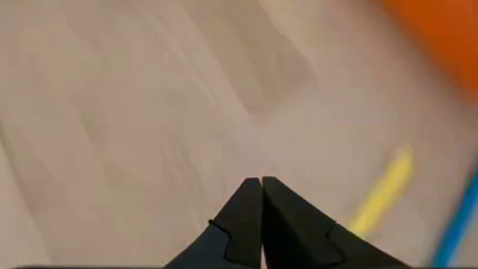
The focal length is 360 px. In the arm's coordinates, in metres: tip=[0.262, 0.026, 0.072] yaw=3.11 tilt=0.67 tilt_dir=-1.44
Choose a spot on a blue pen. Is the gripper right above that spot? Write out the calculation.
Blue pen: pixel (451, 239)
Where the gripper would land: (264, 212)
Error right in the picture ≈ 0.093 m
Error up in the picture ≈ -0.014 m
Picture right, in the arm's axes = (cos(yaw), sin(yaw)) = (cos(3.11), sin(3.11)) = (-1.000, 0.032)
Picture up, in the arm's axes = (-sin(yaw), cos(yaw)) = (-0.032, -1.000)
Move = error right · picture right + error up · picture up = 0.093 · (-1.000, 0.032) + (-0.014) · (-0.032, -1.000) = (-0.093, 0.017) m
Goal = tip + move = (0.262, 0.026) + (-0.093, 0.017) = (0.169, 0.043) m
Length of the move = √((-0.093)² + 0.017²) = 0.095 m
Lined up (within 0.02 m)? 0.095 ≥ 0.02, so no
